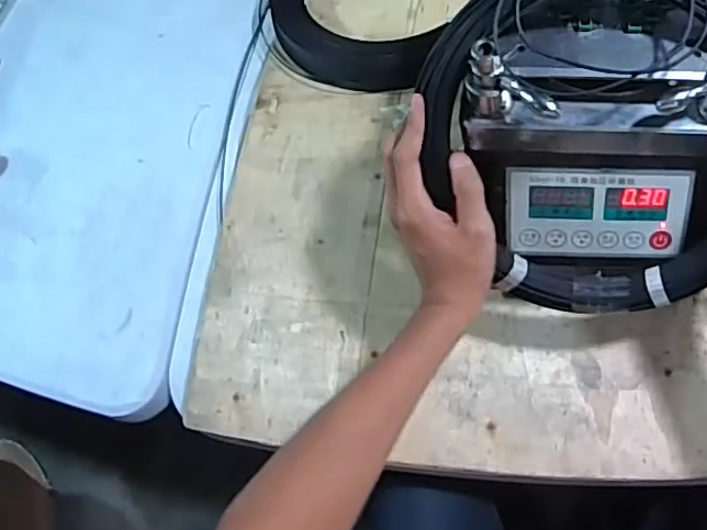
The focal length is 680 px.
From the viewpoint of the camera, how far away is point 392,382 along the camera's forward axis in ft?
1.587

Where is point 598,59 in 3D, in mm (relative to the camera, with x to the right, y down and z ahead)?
(170, -143, 436)

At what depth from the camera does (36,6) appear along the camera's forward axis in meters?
1.080

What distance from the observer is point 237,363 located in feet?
2.347

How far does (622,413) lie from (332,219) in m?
0.366

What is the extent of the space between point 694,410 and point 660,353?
0.069m

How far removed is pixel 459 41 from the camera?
17.73 inches

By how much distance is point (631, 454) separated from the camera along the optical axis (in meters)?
0.588

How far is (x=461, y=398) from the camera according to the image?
650 millimetres

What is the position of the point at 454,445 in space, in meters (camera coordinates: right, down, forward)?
(0.090, 0.175, 0.632)

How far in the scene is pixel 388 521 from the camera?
0.689 m

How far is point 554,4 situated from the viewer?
0.447 meters

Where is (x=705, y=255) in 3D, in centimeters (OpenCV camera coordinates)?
(27.9, 0.0, 48.9)

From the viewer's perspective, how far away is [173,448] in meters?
1.673
